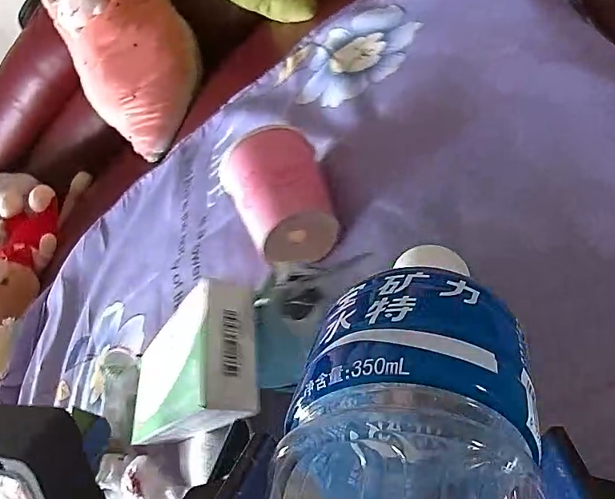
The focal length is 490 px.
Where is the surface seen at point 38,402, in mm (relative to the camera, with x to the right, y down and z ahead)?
(-395, 198, 606)

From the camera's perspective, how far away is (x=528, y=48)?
0.293 meters

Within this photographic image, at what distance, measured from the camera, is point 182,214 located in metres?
0.528

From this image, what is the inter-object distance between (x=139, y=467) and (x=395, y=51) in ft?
1.277

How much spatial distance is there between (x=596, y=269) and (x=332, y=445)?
0.167m

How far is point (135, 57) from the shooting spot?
2.896 ft

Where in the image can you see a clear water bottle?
[407, 463]

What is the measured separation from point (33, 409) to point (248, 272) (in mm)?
243

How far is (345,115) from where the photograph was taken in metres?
0.395

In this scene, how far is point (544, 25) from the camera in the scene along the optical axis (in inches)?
11.63

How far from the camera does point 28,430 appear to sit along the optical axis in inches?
5.47

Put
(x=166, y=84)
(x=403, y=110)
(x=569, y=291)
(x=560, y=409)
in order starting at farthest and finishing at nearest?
(x=166, y=84) → (x=403, y=110) → (x=569, y=291) → (x=560, y=409)

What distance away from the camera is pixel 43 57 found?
106.5cm

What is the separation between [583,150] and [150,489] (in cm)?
34.4

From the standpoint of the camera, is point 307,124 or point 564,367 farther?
point 307,124

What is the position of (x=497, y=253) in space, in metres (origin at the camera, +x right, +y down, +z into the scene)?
(0.096, 0.001, 0.238)

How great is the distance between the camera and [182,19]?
0.925 m

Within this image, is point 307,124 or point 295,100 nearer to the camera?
point 307,124
